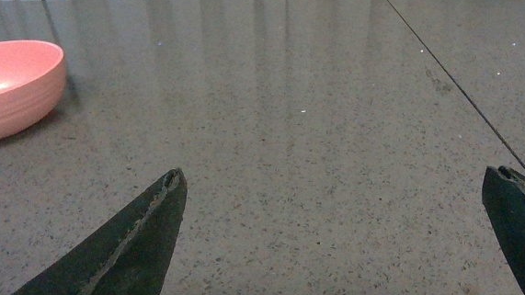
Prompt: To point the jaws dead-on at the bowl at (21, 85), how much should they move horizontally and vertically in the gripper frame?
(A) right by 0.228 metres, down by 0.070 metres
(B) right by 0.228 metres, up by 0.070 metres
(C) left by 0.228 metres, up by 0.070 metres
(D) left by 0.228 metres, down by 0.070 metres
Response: D

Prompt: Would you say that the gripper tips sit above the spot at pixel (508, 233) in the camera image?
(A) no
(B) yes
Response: B

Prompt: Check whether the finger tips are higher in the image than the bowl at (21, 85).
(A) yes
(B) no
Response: B

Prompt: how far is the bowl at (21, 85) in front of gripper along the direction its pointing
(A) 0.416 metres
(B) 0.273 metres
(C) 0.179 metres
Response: C

